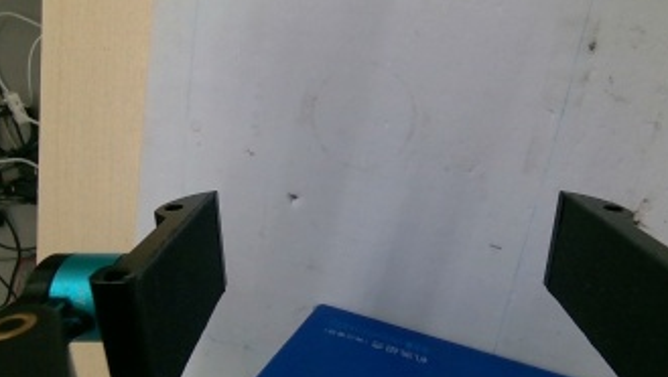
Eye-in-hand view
Which is further into the scene, the surface at (x=118, y=242) or the surface at (x=476, y=365)? Answer: Of the surface at (x=118, y=242) and the surface at (x=476, y=365), the one sitting further away is the surface at (x=118, y=242).
Estimate the distance from the camera to the surface at (x=39, y=300). Report lengths in inches. Answer: From the viewpoint of this photo, the surface at (x=39, y=300) is 2.9 inches away.
Please verify whether the lens is less than 7.7 inches from the surface at (x=114, y=136). Return a boolean. Answer: false
Which of the surface at (x=35, y=11) and the surface at (x=141, y=319) is the camera farther from? Answer: Of the surface at (x=35, y=11) and the surface at (x=141, y=319), the one sitting further away is the surface at (x=35, y=11).
Estimate the distance from the camera to the surface at (x=114, y=23). Report lengths in inches. Answer: The surface at (x=114, y=23) appears at a camera distance of 9.9 inches.
